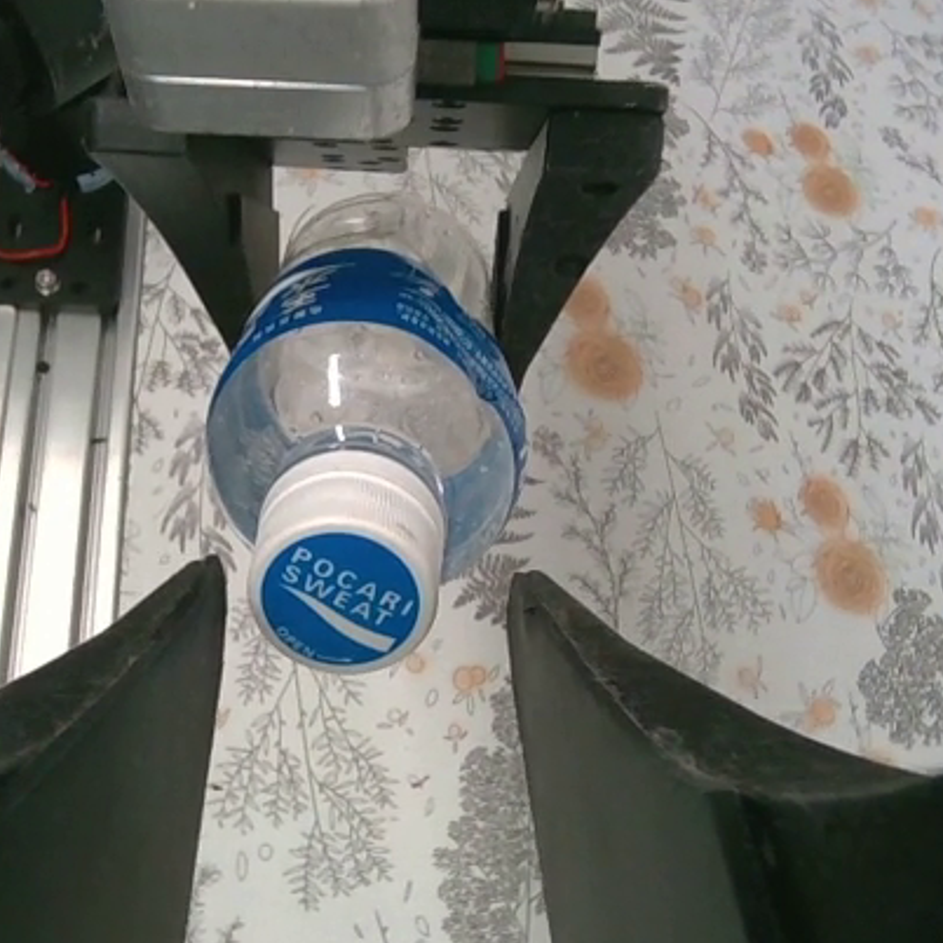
Verify: width of the white bottle cap > 1.3 centimeters?
Yes
